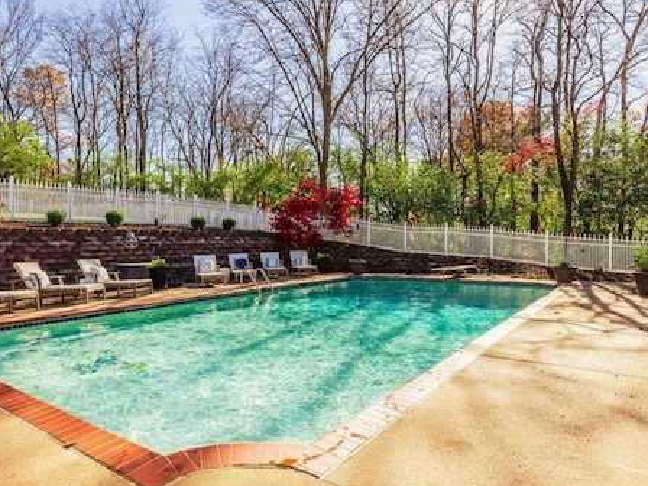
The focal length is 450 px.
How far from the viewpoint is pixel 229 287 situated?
11.2 metres

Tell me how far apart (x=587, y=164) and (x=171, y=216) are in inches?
503

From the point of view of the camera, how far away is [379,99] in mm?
22628

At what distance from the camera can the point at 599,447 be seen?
2.72 m

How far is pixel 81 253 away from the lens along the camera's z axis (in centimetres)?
1008

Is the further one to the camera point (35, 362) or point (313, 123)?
point (313, 123)

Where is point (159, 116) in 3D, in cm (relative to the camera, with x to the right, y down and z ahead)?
(-859, -658, 2347)

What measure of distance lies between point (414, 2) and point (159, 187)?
495 inches

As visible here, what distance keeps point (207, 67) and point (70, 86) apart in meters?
6.98

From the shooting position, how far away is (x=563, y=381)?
4.00 metres

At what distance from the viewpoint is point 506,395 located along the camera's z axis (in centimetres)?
361

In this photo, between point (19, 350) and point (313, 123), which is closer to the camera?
point (19, 350)

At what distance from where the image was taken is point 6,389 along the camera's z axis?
3.53m

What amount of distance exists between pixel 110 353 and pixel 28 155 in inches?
680

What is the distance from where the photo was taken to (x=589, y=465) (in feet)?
8.23

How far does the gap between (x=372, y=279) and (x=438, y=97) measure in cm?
1254

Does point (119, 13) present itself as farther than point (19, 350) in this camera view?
Yes

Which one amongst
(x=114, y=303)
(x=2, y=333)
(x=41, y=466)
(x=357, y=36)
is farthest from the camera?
(x=357, y=36)

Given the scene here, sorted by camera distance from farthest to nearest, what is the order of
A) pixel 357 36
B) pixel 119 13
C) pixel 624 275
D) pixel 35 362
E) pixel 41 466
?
1. pixel 119 13
2. pixel 357 36
3. pixel 624 275
4. pixel 35 362
5. pixel 41 466

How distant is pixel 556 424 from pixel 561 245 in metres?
11.6

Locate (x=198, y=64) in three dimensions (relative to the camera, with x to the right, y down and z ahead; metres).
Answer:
(-6.58, -9.33, 23.74)

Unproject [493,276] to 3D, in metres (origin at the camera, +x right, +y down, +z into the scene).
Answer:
(4.91, 1.00, 13.44)

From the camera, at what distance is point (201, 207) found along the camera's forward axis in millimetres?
14159
